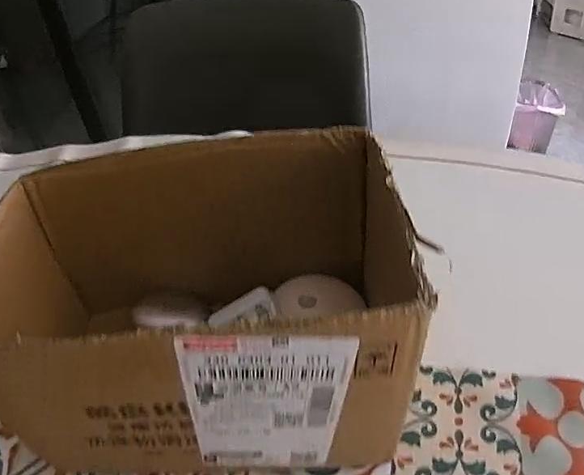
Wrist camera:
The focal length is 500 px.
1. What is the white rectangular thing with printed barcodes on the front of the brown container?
It is a shipping label.
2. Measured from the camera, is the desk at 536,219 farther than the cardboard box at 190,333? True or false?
True.
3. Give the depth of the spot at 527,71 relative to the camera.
Looks like 242.0 cm.
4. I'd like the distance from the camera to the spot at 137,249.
That's 34.5 cm.
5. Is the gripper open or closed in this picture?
It can't be told, because no gripper fingers are visible in the photo.
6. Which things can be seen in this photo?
An open cardboard box with pale objects inside, a white table with a patterned covering, a dark chair and a pinkish bin are in view.
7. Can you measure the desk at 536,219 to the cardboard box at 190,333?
Approximately 39.3 cm.
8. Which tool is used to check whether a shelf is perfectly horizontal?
A spirit level is used to check that a shelf is horizontal.
